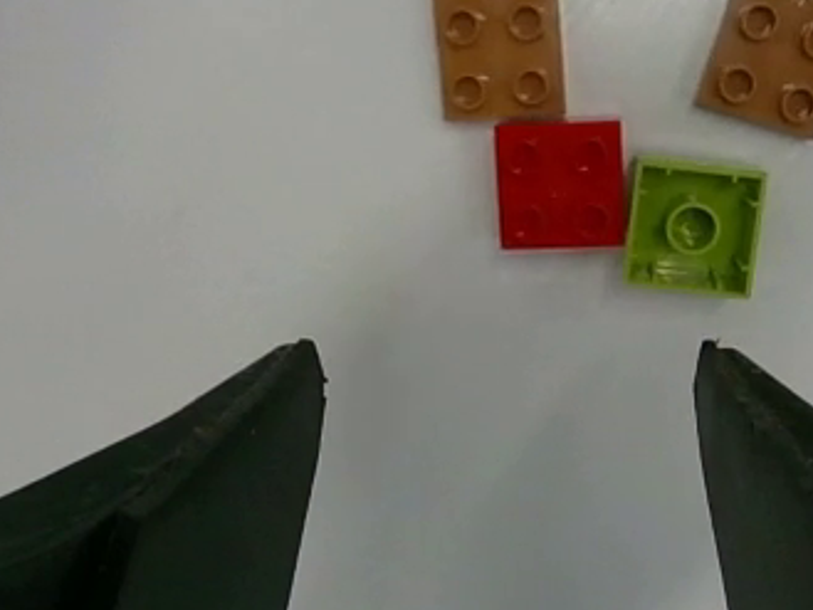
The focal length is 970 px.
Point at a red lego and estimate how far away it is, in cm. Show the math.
Location: (557, 169)
Edges: (497, 185), (623, 185)
Apparent span = 623 - 497 = 126 px
Real span ≈ 3.1 cm
Depth = focal length · real span / apparent span = 970 · 3.1 / 126 = 23.9 cm
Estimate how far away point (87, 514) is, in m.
0.083
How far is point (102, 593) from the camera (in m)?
0.078
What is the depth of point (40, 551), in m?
0.072
